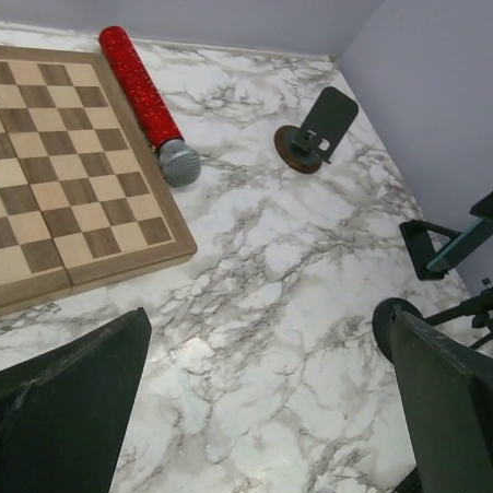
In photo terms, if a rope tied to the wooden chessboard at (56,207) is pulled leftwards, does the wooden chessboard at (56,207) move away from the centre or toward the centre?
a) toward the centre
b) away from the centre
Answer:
b)
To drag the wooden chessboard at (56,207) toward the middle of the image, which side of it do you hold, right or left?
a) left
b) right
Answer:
b)
